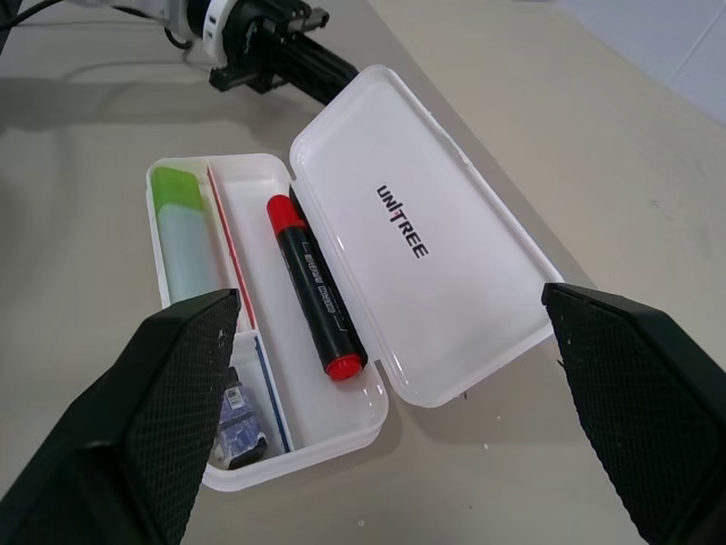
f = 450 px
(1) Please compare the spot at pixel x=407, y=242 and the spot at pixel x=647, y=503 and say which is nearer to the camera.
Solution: The spot at pixel x=647, y=503.
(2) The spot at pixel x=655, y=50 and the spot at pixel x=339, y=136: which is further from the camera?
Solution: The spot at pixel x=655, y=50.
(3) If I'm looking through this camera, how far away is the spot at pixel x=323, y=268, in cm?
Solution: 25 cm.
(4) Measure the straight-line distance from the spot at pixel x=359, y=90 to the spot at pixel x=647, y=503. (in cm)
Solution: 26 cm.
